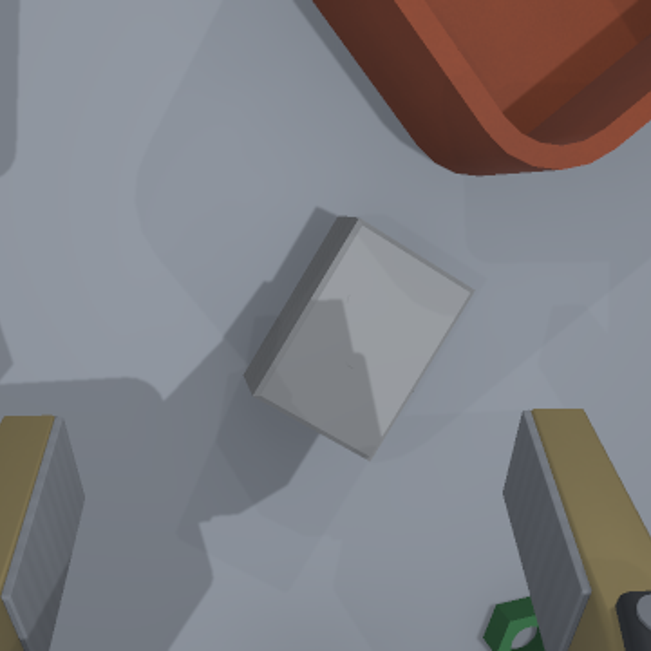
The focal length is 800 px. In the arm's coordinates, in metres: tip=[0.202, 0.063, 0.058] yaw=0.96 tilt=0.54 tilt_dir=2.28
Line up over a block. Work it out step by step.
Block: at (357, 335)
Where the gripper would land: (238, 344)
Error right in the image ≈ 0.027 m
Error up in the image ≈ 0.007 m
Image right, in the arm's axes = (cos(yaw), sin(yaw)) = (cos(0.96), sin(0.96)) = (0.574, 0.819)
Image up, in the arm's axes = (-sin(yaw), cos(yaw)) = (-0.819, 0.574)
Move = error right * image right + error up * image up = 0.027 * (0.574, 0.819) + 0.007 * (-0.819, 0.574) = (0.010, 0.026) m
Target = tip + move = (0.202, 0.063) + (0.010, 0.026) = (0.212, 0.089) m
Distance to move = sqrt(0.010^2 + 0.026^2) = 0.028 m
Lined up before the move (within 0.02 m)? 0.028 >= 0.02, so no
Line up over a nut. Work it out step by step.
Nut: at (510, 622)
Where the gripper would land: (238, 344)
Error right in the image ≈ 0.075 m
Error up in the image ≈ -0.083 m
Image right, in the arm's axes = (cos(yaw), sin(yaw)) = (cos(0.96), sin(0.96)) = (0.574, 0.819)
Image up, in the arm's axes = (-sin(yaw), cos(yaw)) = (-0.819, 0.574)
Move = error right * image right + error up * image up = 0.075 * (0.574, 0.819) + (-0.083) * (-0.819, 0.574) = (0.111, 0.014) m
Target = tip + move = (0.202, 0.063) + (0.111, 0.014) = (0.313, 0.077) m
Distance to move = sqrt(0.111^2 + 0.014^2) = 0.112 m
Lined up before the move (within 0.02 m)? 0.112 >= 0.02, so no
